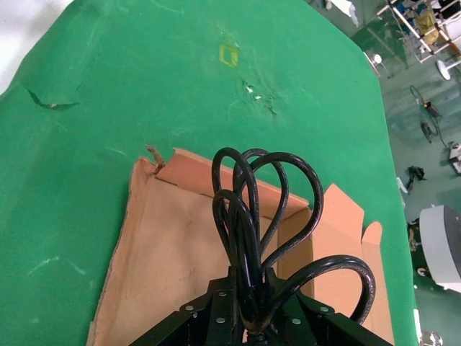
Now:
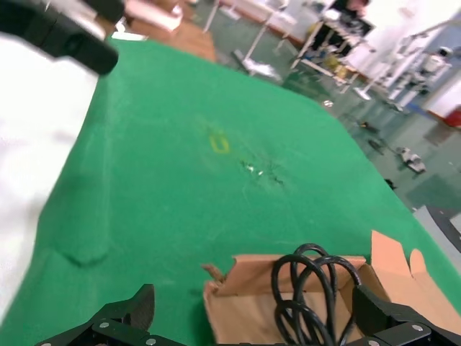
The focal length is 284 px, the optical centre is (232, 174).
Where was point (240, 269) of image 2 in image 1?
[178, 162]
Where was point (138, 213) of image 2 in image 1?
[116, 87]
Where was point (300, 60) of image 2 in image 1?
[389, 7]
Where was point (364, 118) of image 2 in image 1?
[432, 99]
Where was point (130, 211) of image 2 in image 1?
[108, 82]
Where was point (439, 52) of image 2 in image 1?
out of view
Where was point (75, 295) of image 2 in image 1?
[31, 127]
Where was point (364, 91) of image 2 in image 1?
[447, 68]
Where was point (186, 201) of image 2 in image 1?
[167, 93]
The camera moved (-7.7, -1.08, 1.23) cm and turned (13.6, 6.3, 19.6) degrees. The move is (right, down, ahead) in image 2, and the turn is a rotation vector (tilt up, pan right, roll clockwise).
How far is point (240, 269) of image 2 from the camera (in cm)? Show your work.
In image 1: (178, 162)
Lens distortion: small
With the camera's turn undone = (178, 162) rotated by (-13.6, -6.3, -19.6) degrees = (154, 255)
Parallax in x = 154 - 240 = -86 px
Pixels from centre = 154 - 232 = -78 px
Depth = (focal length · move right - pixels from centre · move ahead) / parallax = (284 · (-7.7) - (-78) · 1.23) / (-86) = (-2186.8 - (-95.94)) / (-86) = -2090.86 / (-86) = 24.3 cm
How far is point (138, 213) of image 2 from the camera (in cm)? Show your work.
In image 1: (116, 87)
Lens distortion: small
With the camera's turn undone = (116, 87) rotated by (-13.6, -6.3, -19.6) degrees = (70, 203)
Parallax in x = 70 - 138 = -68 px
Pixels from centre = 70 - 232 = -162 px
Depth = (focal length · move right - pixels from centre · move ahead) / parallax = (284 · (-7.7) - (-162) · 1.23) / (-68) = (-2186.8 - (-199.26)) / (-68) = -1987.54 / (-68) = 29.2 cm
